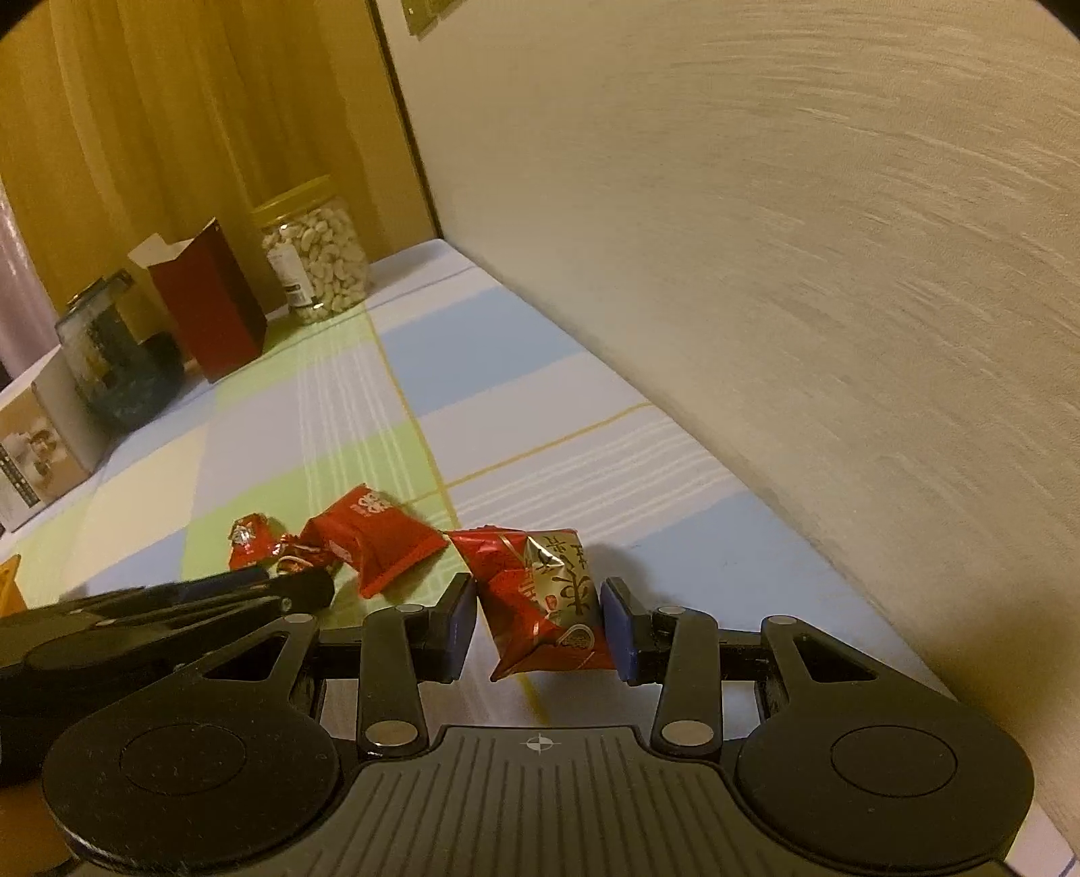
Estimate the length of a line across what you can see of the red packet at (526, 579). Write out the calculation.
True size ≈ 4.2 cm
Opposite edges: (512, 530), (554, 670)
Size in the image = √((554 − 512)² + (670 − 530)²) = 146 px
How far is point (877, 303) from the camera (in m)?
0.113
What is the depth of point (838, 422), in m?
0.150
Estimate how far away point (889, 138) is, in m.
0.080
